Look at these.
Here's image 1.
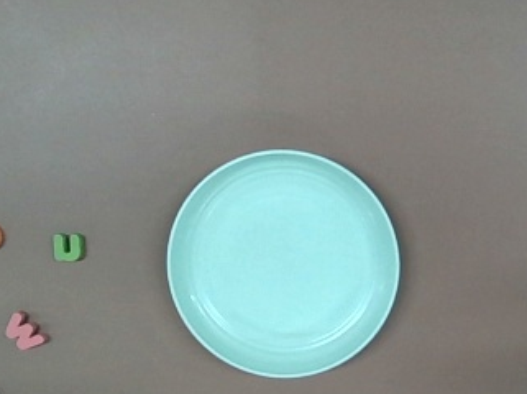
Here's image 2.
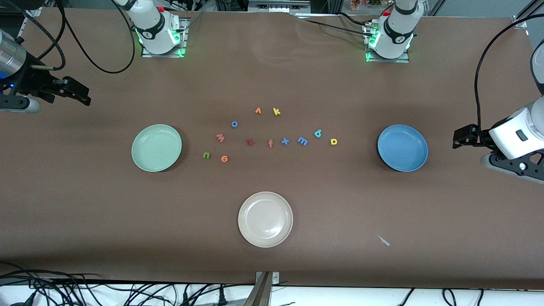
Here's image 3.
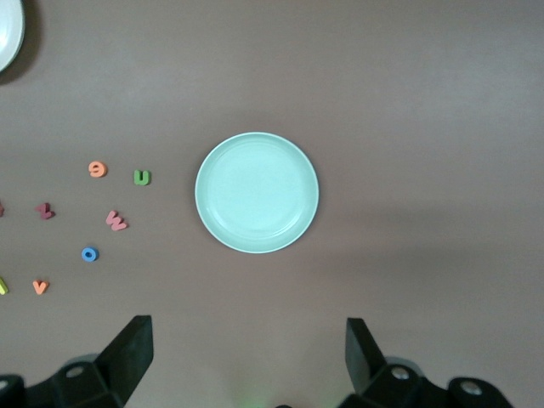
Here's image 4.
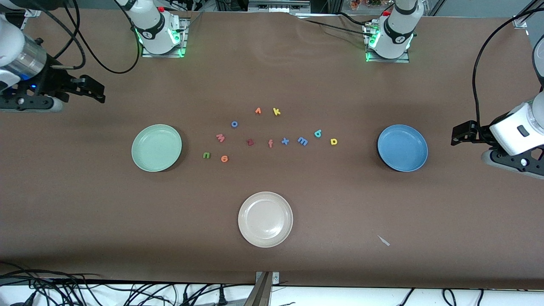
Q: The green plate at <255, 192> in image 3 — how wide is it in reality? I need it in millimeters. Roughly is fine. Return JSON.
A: {"result_mm": 199}
